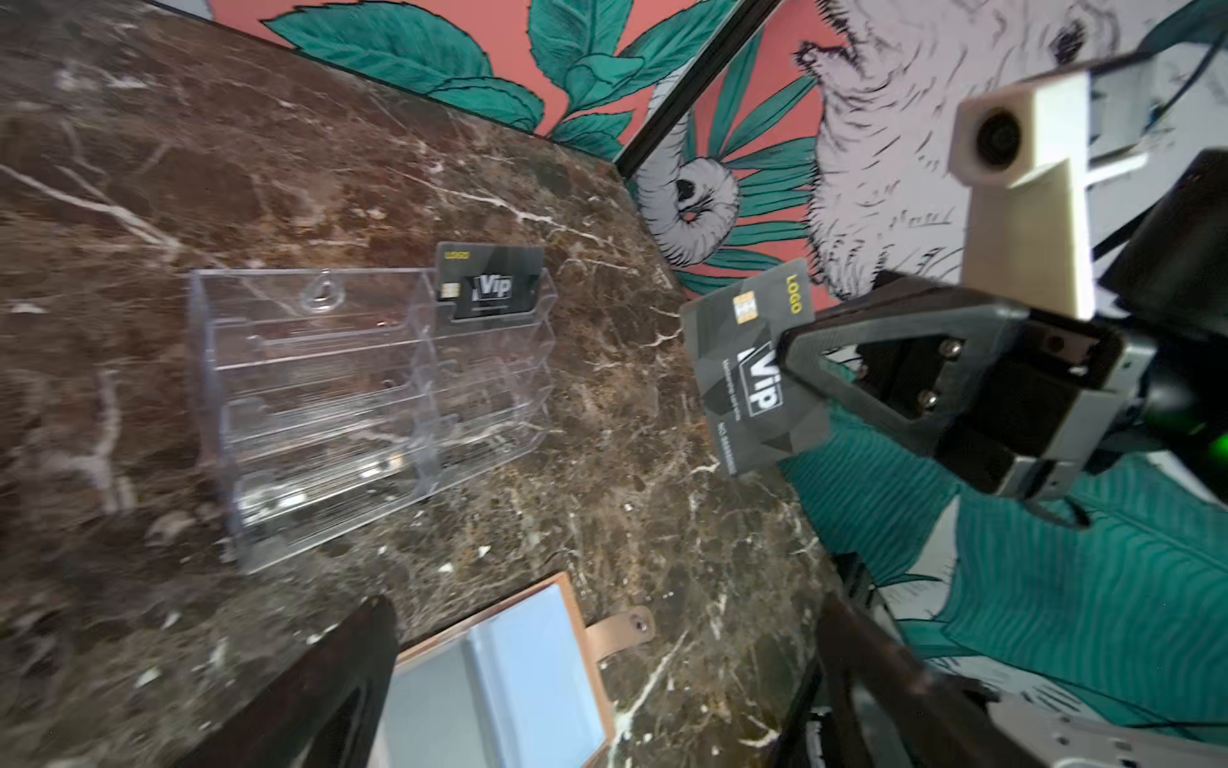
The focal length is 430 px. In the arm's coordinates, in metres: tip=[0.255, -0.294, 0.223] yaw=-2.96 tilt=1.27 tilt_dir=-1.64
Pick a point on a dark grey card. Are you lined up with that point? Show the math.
Dark grey card: pixel (765, 414)
Where the gripper would land if lowered straight down: (344, 704)
Offset right in the image ≈ 0.089 m
Offset up in the image ≈ 0.089 m
Image right, in the arm's axes = (cos(yaw), sin(yaw)) = (cos(-2.96), sin(-2.96)) = (-0.984, -0.181)
Image up, in the arm's axes = (-sin(yaw), cos(yaw)) = (0.181, -0.984)
Move = offset right × image right + offset up × image up = 0.089 × (-0.984, -0.181) + 0.089 × (0.181, -0.984) = (-0.071, -0.104) m
Target = tip + move = (0.255, -0.294) + (-0.071, -0.104) = (0.184, -0.398) m
Length of the move = √((-0.071)² + (-0.104)²) = 0.126 m
Lined up (within 0.02 m)? 0.126 ≥ 0.02, so no
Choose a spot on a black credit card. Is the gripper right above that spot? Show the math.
Black credit card: pixel (488, 276)
Where the gripper would land if lowered straight down: (344, 704)
Offset right in the image ≈ -0.015 m, after correcting for the viewing angle (in raw pixels, the point is right of the landing spot)
Offset up in the image ≈ 0.208 m
Image right, in the arm's axes = (cos(yaw), sin(yaw)) = (cos(-2.96), sin(-2.96)) = (-0.984, -0.181)
Image up, in the arm's axes = (-sin(yaw), cos(yaw)) = (0.181, -0.984)
Move = offset right × image right + offset up × image up = -0.015 × (-0.984, -0.181) + 0.208 × (0.181, -0.984) = (0.052, -0.202) m
Target = tip + move = (0.255, -0.294) + (0.052, -0.202) = (0.307, -0.496) m
Length of the move = √(0.052² + (-0.202)²) = 0.209 m
Lined up (within 0.02 m)? 0.209 ≥ 0.02, so no
